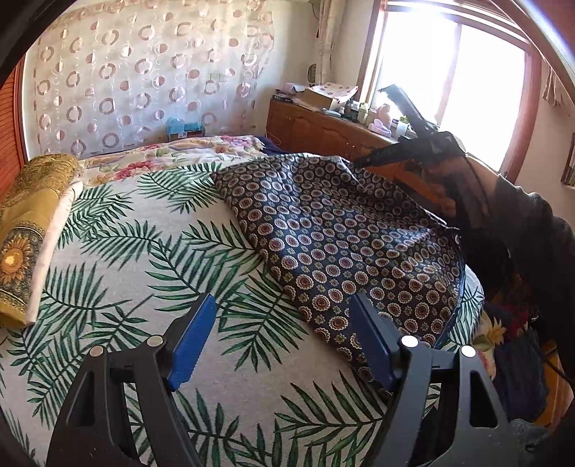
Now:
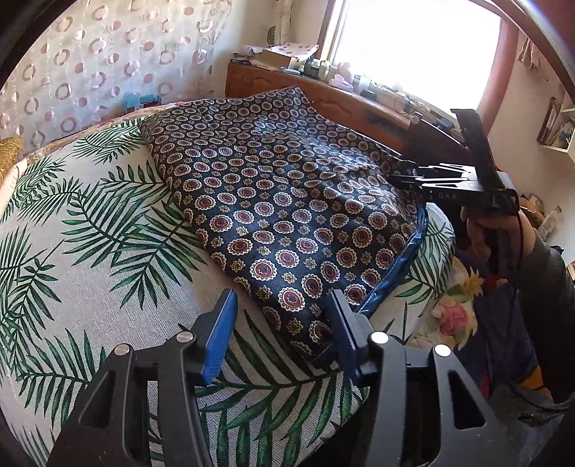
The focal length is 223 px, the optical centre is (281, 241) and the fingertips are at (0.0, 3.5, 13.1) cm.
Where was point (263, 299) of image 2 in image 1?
[361, 362]
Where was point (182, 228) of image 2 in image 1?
[282, 300]
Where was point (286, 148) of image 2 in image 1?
[355, 222]
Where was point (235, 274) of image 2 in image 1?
[338, 345]
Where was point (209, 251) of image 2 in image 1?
[312, 325]
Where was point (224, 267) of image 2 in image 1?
[328, 339]
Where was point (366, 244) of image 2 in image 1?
[424, 316]
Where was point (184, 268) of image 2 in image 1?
[290, 337]
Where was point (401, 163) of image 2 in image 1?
[447, 231]
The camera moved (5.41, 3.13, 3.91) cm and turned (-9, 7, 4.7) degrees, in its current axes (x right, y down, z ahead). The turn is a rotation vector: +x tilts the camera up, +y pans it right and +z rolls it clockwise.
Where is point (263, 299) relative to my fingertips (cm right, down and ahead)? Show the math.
Same point in image 1: (361, 362)
Lens distortion: too large to triangulate
Estimated depth ≈ 12.0 cm
Right of the camera = (x - centre x) * depth / focal length = (263 - 281) * 12.0 / 223 = -1.0 cm
Down from the camera = (y - centre y) * depth / focal length = (299 - 241) * 12.0 / 223 = 3.1 cm
From the fingertips = (right, down, depth) - fingertips = (-1.0, 3.1, 12.0) - (0.0, 3.5, 13.1) = (-1.0, -0.4, -1.1) cm
Between the fingers? yes
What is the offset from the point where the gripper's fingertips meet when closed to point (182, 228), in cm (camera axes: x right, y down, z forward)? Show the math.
Same point in image 1: (282, 300)
Lens distortion: too large to triangulate
Estimated depth ≈ 15.3 cm
Right of the camera ≈ -7.4 cm
Down from the camera ≈ -1.0 cm
From the fingertips = (right, down, depth) - fingertips = (-7.4, -1.0, 15.3) - (0.0, 3.5, 13.1) = (-7.4, -4.5, 2.2) cm
Between the fingers? no
